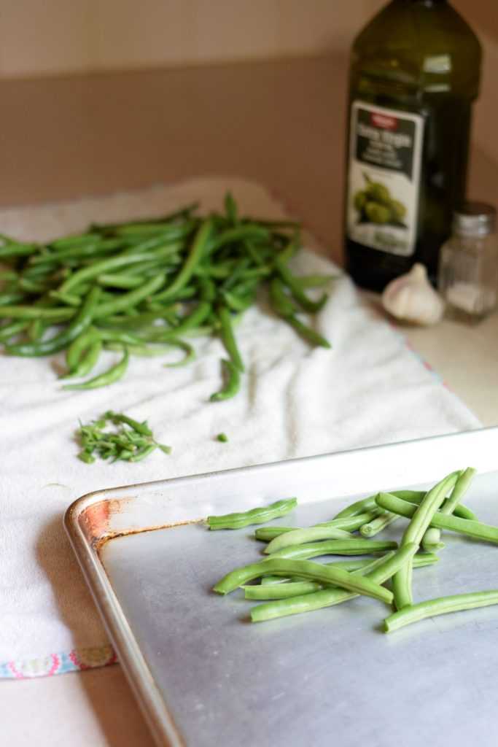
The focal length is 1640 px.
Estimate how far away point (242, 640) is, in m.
0.98
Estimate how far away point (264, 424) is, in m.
1.22
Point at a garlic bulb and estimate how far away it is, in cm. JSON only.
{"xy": [413, 298], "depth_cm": 133.9}
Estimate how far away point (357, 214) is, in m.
1.40
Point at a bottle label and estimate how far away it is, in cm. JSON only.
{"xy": [383, 177], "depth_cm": 136.1}
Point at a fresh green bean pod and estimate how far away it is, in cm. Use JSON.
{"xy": [304, 573], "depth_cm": 101.0}
